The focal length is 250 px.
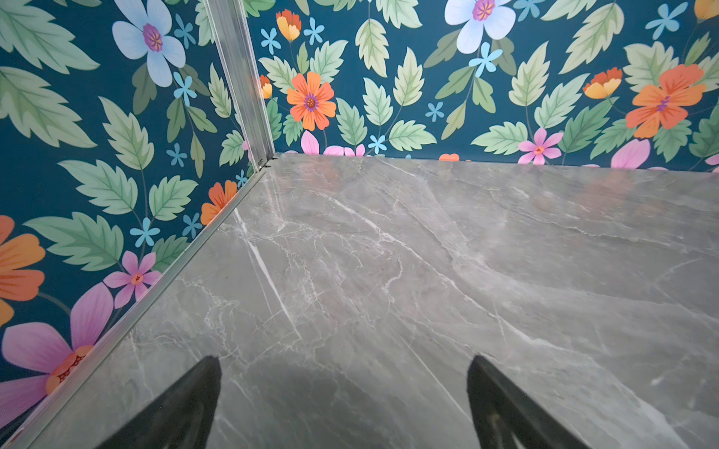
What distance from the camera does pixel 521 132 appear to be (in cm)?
39.8

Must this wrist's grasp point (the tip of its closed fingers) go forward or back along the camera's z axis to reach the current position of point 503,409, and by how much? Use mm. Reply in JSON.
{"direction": "back", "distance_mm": 22}

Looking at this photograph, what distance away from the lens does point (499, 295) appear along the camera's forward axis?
221mm

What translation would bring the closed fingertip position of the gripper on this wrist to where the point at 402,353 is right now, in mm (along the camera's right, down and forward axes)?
(42, 38, 95)

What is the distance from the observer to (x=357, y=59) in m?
0.39

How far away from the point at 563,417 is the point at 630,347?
0.08m

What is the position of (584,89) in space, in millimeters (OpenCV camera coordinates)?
(333, -180, 352)

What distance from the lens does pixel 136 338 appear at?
21.2cm

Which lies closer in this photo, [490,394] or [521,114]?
[490,394]

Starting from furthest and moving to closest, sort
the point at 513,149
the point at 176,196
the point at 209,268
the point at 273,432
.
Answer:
1. the point at 513,149
2. the point at 176,196
3. the point at 209,268
4. the point at 273,432

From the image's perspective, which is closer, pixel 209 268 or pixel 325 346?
pixel 325 346

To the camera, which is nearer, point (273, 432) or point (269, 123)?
point (273, 432)

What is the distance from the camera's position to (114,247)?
274 millimetres

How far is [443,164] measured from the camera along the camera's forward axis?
400mm

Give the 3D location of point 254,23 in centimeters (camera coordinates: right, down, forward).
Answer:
(-14.6, -29.9, 39.5)

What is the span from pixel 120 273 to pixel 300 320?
0.738 ft

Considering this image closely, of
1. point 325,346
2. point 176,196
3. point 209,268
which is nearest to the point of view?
point 325,346

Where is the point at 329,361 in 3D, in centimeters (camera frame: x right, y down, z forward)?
(-1.3, 9.4, 18.8)

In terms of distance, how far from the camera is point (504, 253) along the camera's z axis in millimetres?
257

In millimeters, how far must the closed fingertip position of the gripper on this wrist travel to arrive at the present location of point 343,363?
103

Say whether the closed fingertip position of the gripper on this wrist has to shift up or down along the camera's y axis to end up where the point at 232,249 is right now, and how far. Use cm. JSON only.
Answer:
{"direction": "up", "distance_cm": 2.6}

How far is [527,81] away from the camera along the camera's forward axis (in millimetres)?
360

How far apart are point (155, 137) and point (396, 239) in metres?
0.32

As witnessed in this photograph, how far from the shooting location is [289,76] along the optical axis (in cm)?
42.6

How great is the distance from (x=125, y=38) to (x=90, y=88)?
0.235 feet

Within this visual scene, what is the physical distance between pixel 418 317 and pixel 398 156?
12.60 inches

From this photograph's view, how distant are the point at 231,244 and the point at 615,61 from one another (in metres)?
0.54
